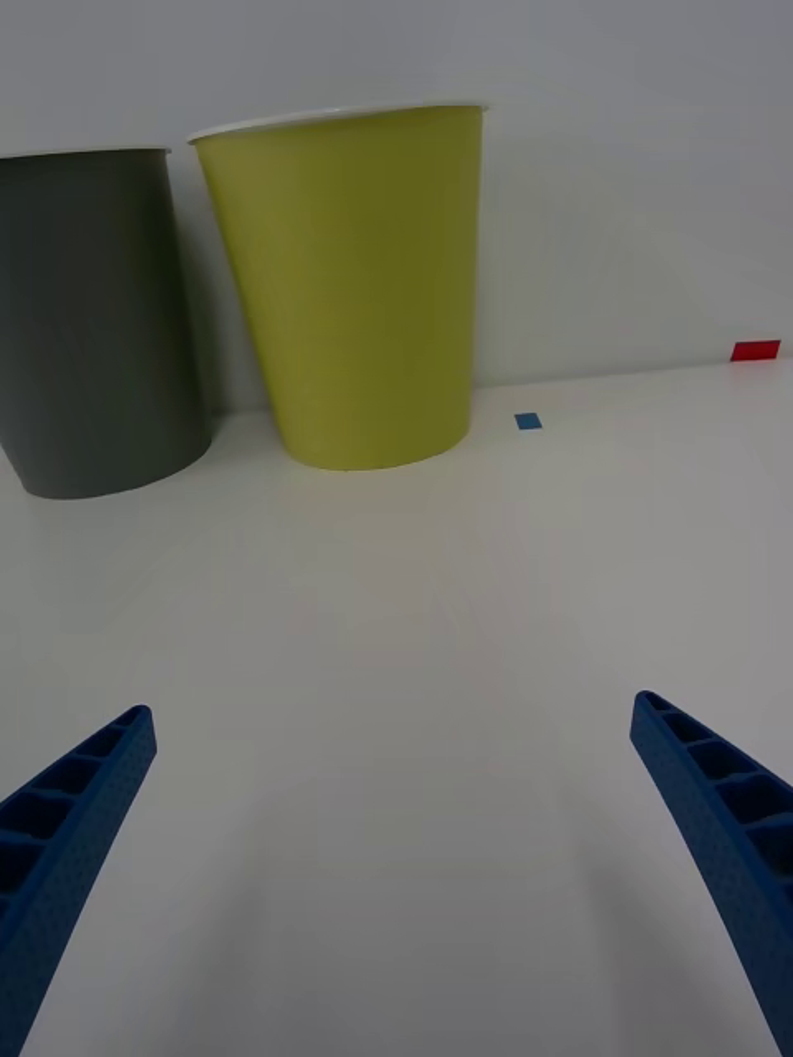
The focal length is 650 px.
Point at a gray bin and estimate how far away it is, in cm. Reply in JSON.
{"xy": [98, 365], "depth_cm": 45.8}
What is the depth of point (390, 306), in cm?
43.2
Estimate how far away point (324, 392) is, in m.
0.47
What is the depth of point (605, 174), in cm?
54.8
